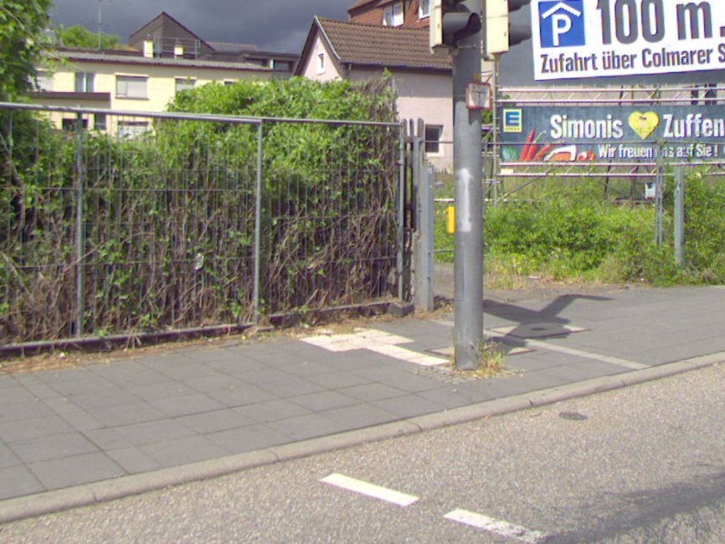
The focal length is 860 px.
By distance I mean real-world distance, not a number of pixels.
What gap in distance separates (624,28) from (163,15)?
56332mm

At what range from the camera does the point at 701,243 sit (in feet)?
40.5

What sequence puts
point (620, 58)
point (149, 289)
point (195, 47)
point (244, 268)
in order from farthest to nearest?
point (195, 47)
point (620, 58)
point (244, 268)
point (149, 289)

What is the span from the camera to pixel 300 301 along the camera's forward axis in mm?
8561

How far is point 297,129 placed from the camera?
899 centimetres

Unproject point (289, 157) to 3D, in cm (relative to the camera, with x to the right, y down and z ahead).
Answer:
(-75, -112, 872)

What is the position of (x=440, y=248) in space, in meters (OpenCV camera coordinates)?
(1.35, -0.42, 14.99)

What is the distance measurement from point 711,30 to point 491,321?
9986 mm

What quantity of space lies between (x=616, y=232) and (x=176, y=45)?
4675 centimetres

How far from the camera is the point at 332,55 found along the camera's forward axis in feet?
91.0

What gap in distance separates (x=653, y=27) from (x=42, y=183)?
40.8 feet

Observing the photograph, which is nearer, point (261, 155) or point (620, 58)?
point (261, 155)

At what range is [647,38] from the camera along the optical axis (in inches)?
624

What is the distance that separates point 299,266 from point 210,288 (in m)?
0.95

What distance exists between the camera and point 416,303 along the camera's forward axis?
922 cm

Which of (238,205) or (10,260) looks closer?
(10,260)

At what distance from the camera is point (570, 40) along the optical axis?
623 inches

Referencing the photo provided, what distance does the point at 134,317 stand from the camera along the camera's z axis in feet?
24.2

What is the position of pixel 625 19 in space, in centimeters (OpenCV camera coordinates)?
(491, -452, 1581)

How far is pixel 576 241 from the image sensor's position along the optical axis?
1342 cm

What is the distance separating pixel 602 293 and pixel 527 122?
5839mm

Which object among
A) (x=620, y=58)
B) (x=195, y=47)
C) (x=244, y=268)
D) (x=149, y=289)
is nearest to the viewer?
(x=149, y=289)
